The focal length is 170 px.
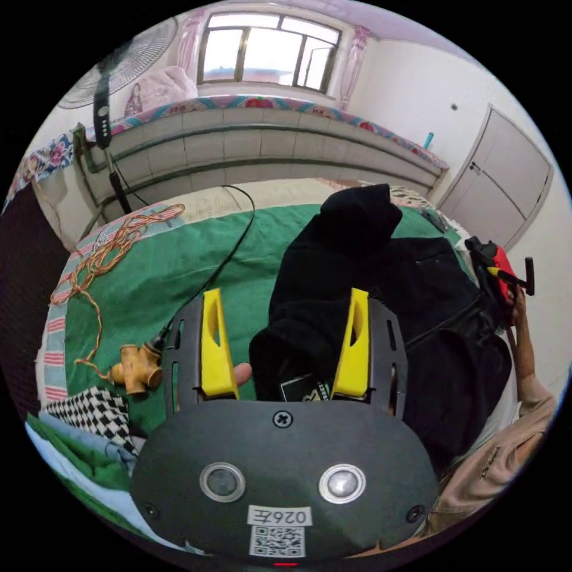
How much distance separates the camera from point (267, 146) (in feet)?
2.900

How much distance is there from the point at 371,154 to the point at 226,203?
1.524m

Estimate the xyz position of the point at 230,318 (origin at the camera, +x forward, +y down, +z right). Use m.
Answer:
(0.304, 0.050, -0.111)

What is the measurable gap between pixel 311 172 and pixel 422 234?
1025 millimetres

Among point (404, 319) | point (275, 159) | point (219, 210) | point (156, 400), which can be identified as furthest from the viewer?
point (275, 159)

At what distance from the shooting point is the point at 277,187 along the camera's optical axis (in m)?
0.585

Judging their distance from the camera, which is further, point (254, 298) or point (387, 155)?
point (387, 155)

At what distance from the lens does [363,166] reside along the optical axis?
1.236 meters

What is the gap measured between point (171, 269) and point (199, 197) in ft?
1.135

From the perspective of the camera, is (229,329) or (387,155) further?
(387,155)

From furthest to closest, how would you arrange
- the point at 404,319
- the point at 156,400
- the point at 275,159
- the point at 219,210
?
1. the point at 275,159
2. the point at 219,210
3. the point at 404,319
4. the point at 156,400

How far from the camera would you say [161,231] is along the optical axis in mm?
384

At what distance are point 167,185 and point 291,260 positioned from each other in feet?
3.793

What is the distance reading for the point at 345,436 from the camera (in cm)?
4.0

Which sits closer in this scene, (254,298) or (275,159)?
(254,298)

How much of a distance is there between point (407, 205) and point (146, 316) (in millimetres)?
1203

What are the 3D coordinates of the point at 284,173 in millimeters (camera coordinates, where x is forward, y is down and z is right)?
(1108, -915, -32)

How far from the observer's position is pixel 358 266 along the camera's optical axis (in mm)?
371

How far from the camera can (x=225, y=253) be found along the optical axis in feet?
1.166

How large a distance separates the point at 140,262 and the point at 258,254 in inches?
11.94

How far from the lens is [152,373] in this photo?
0.202 metres

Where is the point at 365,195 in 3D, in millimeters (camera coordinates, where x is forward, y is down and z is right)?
(351, -240, 191)

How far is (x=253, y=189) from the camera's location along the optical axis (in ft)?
1.837
